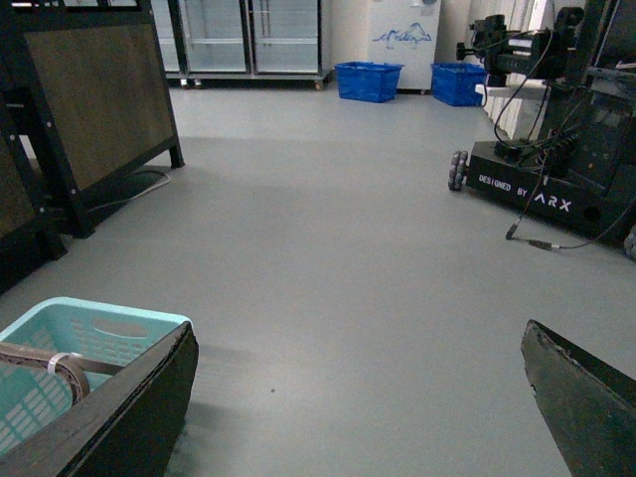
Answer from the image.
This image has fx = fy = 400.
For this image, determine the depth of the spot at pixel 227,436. Around 26.7 in.
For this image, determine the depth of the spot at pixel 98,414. Around 2.6 in.
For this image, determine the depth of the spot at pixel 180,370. Around 3.5 in.
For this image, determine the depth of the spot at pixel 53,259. Around 45.6 in.
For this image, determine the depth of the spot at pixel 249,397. Around 29.4 in.
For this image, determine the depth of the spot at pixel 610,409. Around 2.8 in.
